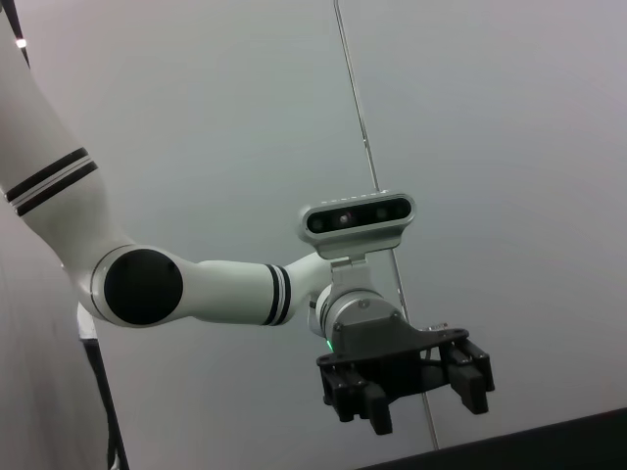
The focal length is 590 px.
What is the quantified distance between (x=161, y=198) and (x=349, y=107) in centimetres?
27.2

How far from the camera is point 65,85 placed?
765mm

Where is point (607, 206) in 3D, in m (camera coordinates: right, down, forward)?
(0.389, -0.041, 0.810)

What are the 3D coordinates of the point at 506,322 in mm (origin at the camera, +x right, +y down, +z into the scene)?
(251, 116, 807)

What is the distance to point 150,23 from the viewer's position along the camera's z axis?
0.767 m

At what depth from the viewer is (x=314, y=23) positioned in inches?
30.62

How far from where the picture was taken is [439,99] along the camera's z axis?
79.2 centimetres

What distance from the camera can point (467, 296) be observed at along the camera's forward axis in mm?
803

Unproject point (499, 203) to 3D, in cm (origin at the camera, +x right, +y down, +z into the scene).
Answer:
(24.1, -4.5, 80.2)

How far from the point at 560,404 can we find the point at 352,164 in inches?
16.99

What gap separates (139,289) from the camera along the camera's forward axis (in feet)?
1.521

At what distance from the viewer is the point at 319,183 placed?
30.80 inches

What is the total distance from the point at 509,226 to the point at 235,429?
45.7cm

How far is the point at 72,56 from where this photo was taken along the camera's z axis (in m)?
0.765

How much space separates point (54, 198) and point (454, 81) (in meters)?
0.540

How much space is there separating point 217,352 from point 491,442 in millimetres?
361

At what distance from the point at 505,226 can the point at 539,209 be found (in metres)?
0.052

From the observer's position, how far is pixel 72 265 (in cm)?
47.0
